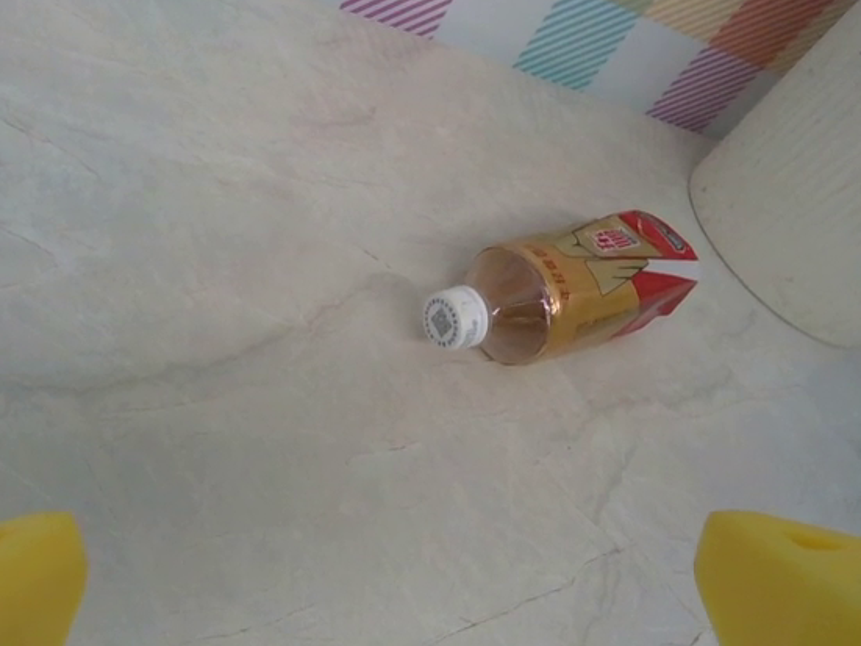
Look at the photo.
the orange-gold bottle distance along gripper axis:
0.20 m
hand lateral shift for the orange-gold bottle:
right 0.08 m
